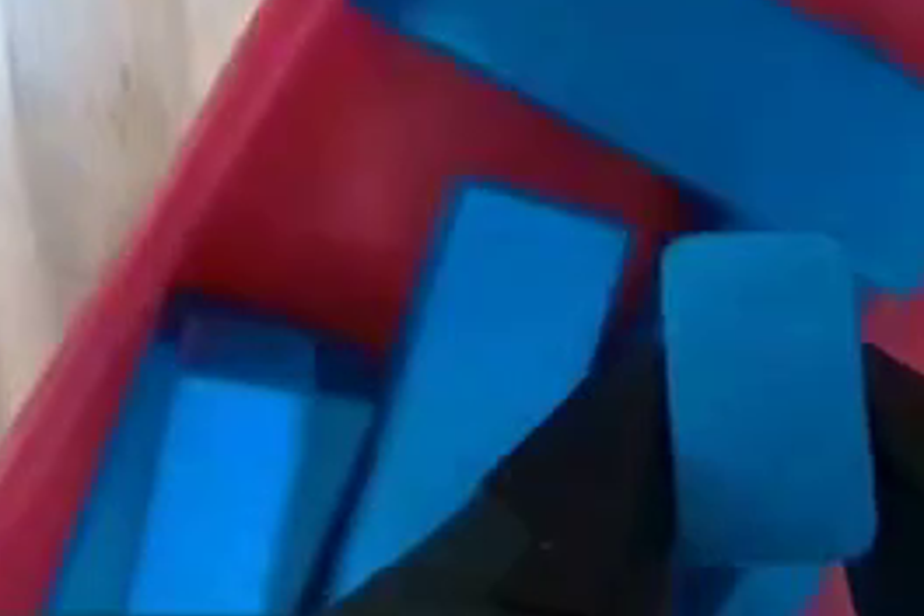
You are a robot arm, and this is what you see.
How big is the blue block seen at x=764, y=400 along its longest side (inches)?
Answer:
My estimate is 0.9 inches.
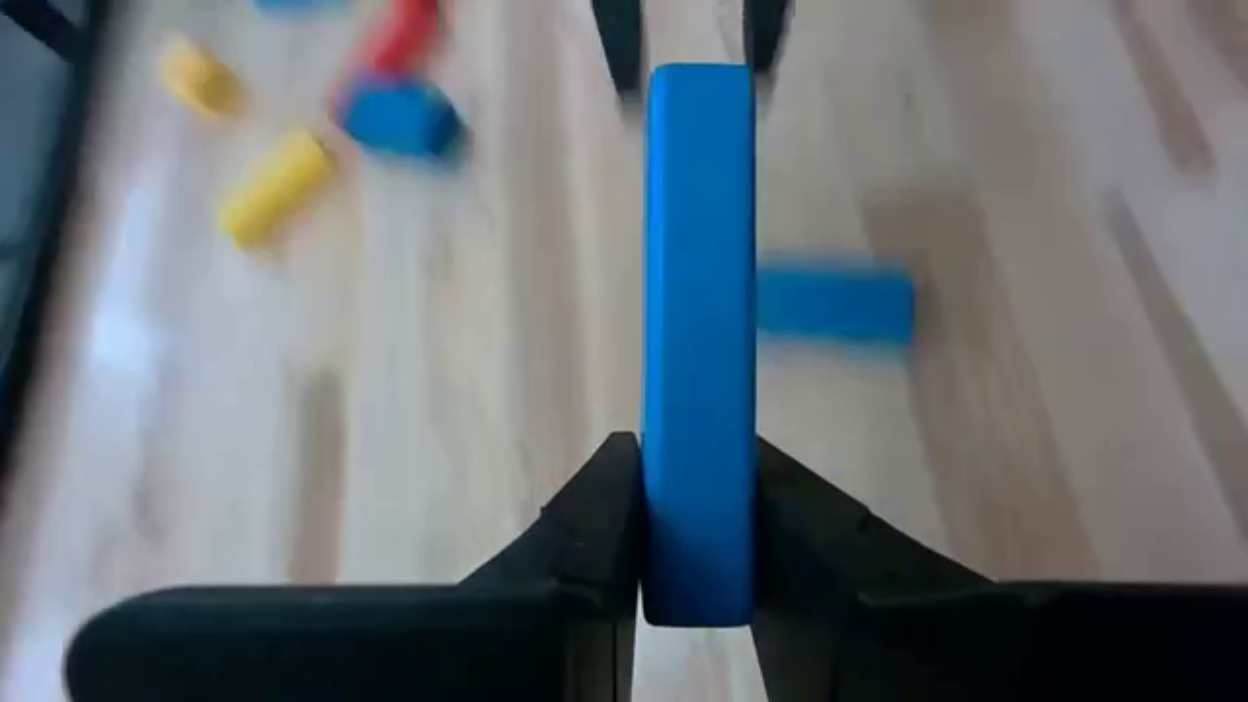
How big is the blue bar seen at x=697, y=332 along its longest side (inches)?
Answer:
My estimate is 2.9 inches.
